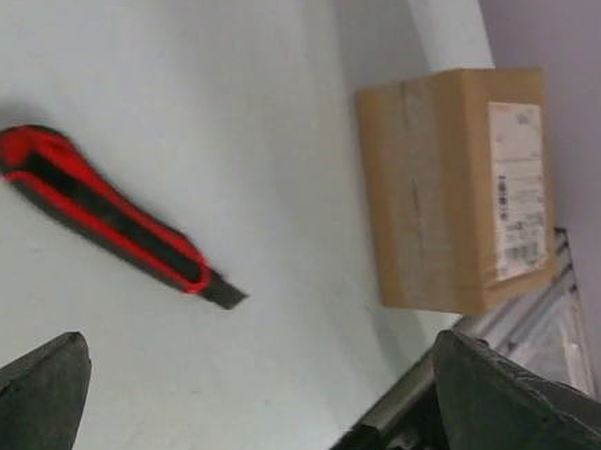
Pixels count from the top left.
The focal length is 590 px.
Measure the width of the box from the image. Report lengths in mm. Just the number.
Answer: 143
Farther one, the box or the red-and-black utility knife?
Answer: box
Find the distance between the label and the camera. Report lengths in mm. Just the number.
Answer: 440
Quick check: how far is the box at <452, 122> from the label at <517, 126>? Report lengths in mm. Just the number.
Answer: 64
